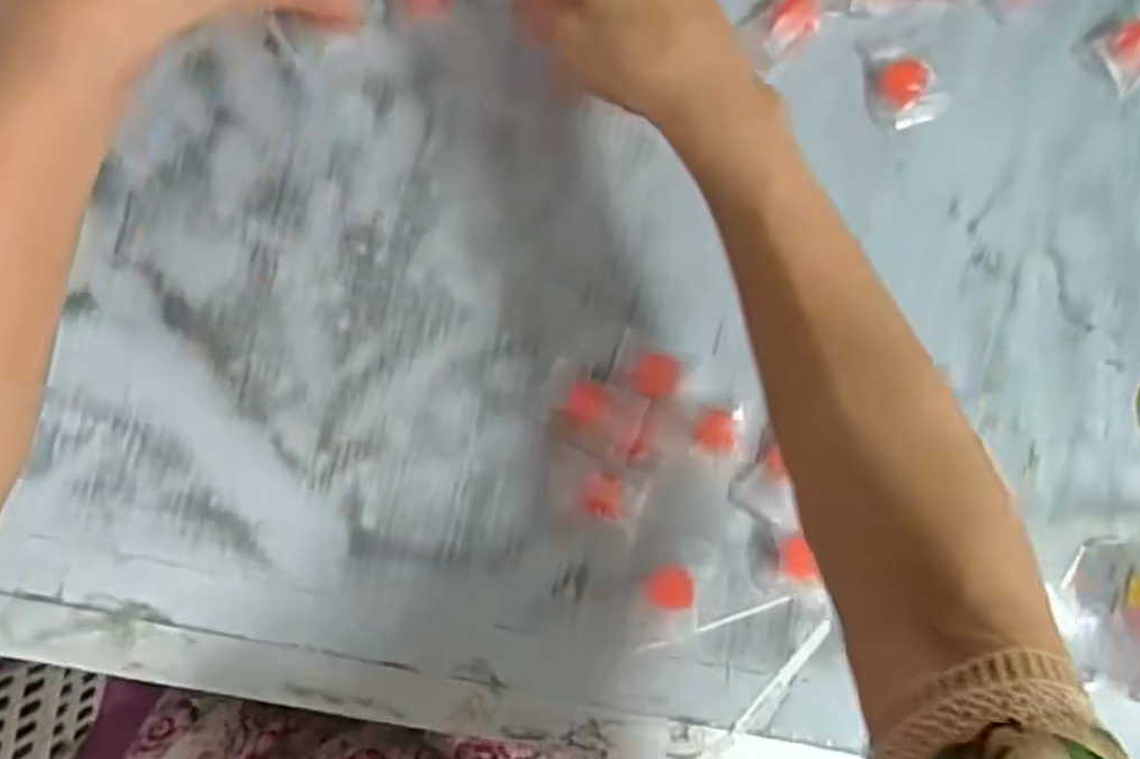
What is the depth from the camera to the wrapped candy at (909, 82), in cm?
42.4
